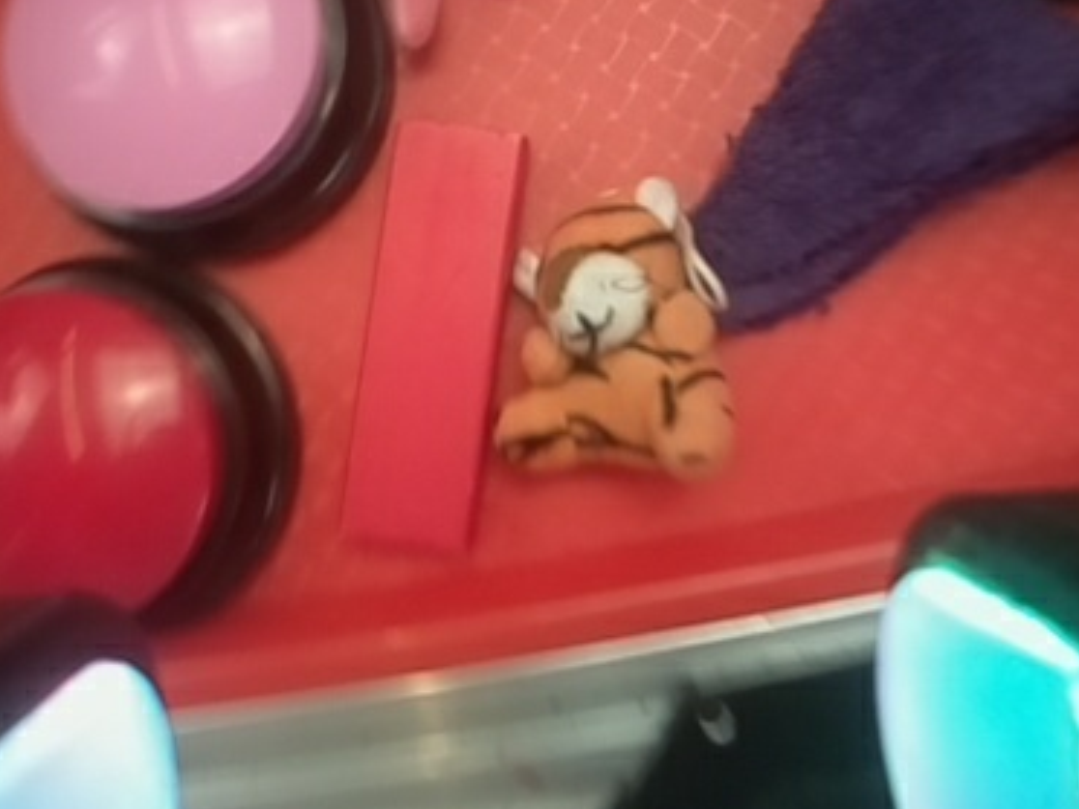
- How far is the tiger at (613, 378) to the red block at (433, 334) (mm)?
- Roughly 40 mm.
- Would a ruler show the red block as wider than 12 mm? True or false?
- True
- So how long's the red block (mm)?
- About 91 mm, I think.
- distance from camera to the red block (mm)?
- Estimated at 204 mm.
